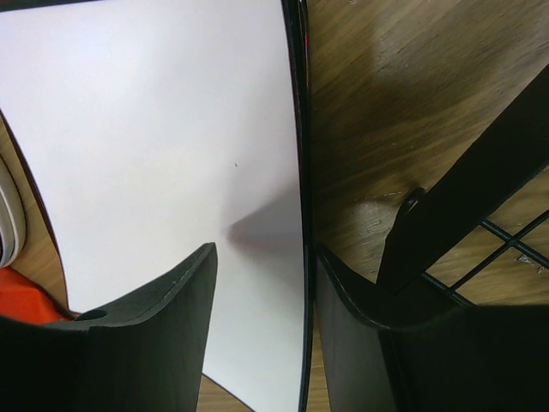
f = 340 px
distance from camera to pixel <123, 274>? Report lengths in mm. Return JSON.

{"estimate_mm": 239}

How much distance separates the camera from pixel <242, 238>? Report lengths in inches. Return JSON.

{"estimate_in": 6.9}

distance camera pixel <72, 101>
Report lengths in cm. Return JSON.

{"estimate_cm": 18.6}

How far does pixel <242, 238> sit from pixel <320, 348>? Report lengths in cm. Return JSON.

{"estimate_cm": 9.6}

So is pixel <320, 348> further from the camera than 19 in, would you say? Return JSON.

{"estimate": false}

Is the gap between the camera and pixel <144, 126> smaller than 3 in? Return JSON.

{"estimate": false}

